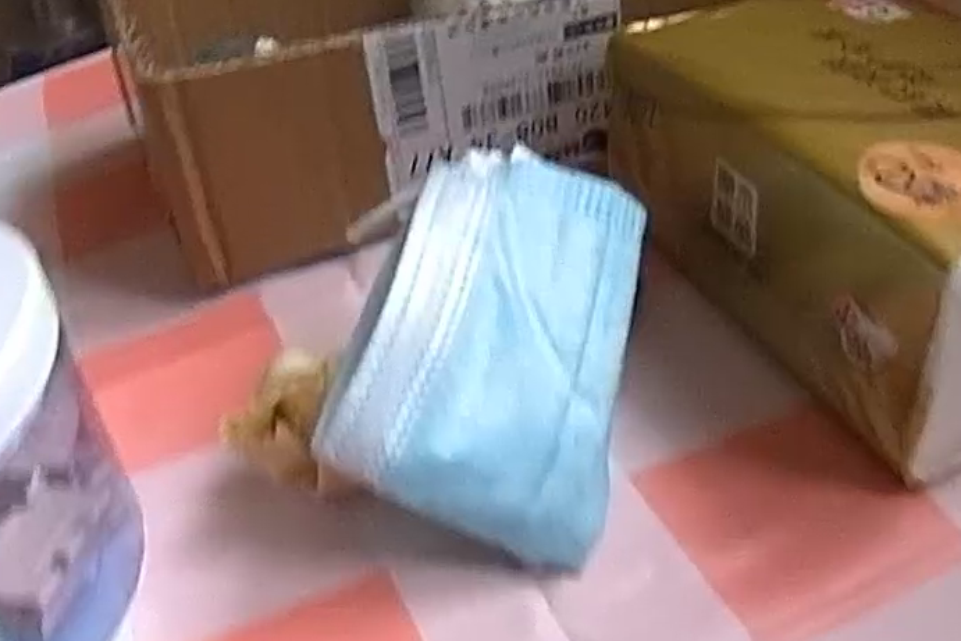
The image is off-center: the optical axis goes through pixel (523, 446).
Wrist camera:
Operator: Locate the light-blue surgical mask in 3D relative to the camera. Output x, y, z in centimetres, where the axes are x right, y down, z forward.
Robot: (-0.6, -0.7, 19.2)
